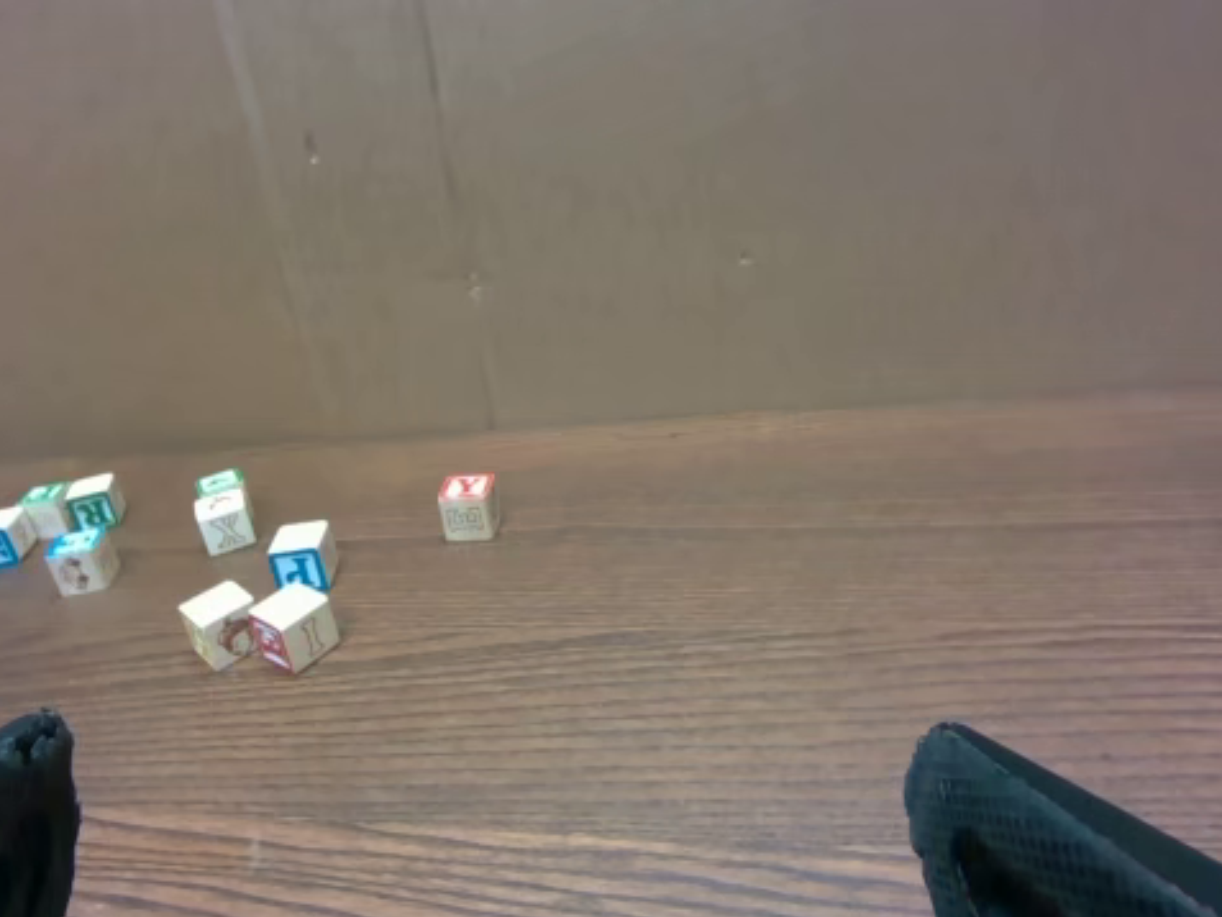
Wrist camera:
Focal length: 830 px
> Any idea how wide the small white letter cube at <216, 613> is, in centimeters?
3.2 cm
